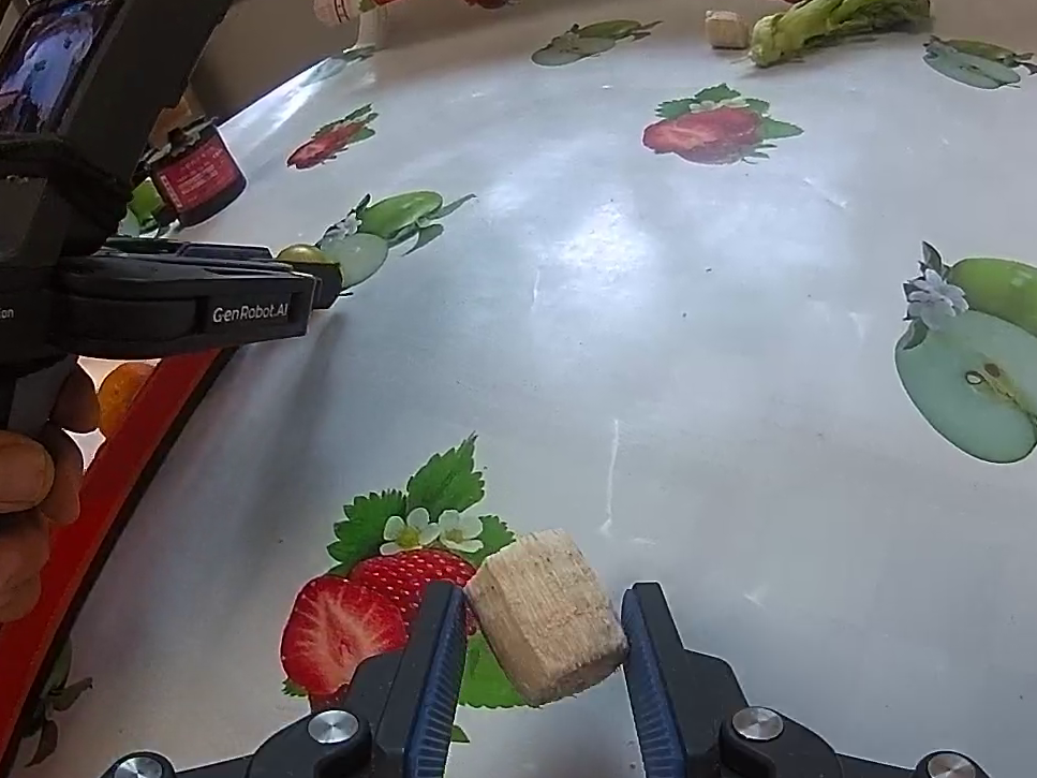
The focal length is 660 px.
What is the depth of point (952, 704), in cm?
11.1
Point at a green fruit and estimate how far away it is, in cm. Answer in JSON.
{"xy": [982, 382], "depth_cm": 15.8}
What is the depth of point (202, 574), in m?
0.190
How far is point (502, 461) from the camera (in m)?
0.186
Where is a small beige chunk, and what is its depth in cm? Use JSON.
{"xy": [726, 33], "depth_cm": 34.0}
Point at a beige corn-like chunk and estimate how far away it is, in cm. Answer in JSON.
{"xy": [542, 604], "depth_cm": 10.9}
